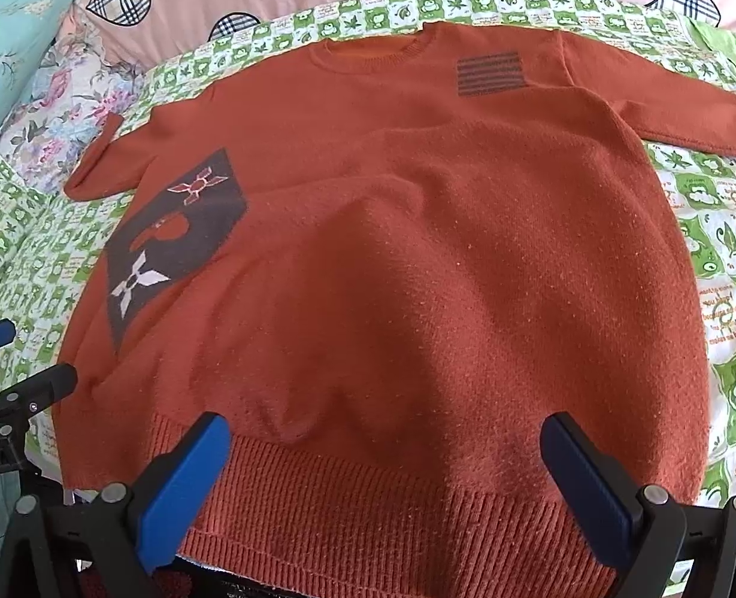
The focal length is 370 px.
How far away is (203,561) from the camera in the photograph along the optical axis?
121mm

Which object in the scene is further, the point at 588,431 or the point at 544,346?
the point at 544,346

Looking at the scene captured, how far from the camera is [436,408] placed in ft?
0.42

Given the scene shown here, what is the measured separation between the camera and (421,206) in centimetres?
20.8

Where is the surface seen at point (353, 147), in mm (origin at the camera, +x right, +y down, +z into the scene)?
(-12, -115, 265)

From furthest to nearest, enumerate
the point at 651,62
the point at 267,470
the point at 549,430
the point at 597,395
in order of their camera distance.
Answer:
the point at 651,62, the point at 267,470, the point at 597,395, the point at 549,430

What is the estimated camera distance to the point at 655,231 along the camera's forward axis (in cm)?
14.4

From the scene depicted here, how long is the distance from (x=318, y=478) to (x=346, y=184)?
6.99 inches

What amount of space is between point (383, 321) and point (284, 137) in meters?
0.22

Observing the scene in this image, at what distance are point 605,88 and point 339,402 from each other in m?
0.34

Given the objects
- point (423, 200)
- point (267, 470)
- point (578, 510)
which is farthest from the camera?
point (423, 200)

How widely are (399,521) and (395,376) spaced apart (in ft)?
0.18

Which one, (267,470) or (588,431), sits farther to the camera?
(267,470)

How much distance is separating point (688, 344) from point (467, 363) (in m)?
0.10

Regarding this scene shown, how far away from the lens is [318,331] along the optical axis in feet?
0.56

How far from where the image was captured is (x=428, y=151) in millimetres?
242

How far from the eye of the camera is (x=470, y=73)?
30.8 centimetres

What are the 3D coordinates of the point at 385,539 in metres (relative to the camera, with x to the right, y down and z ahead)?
(0.005, 0.086, 0.112)

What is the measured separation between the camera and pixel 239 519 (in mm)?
132

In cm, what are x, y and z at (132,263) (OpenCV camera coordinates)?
(-18.1, -2.9, 24.2)

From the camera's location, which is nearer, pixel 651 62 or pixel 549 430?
pixel 549 430

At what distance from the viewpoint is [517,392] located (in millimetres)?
125

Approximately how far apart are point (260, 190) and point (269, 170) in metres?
0.03
